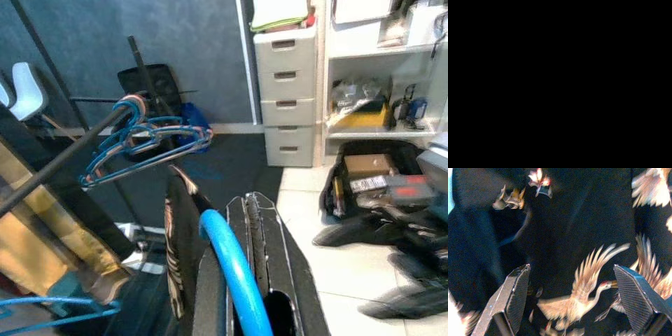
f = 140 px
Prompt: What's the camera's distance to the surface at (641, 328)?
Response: 77 millimeters

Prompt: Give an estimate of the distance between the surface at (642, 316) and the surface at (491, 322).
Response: 78 millimeters

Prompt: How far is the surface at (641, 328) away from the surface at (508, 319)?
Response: 71 millimeters

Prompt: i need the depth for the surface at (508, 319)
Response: 71 millimeters

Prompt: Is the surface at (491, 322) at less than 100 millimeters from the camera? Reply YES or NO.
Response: YES

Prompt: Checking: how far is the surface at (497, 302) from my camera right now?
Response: 74 millimeters

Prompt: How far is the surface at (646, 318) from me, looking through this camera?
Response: 73 millimeters

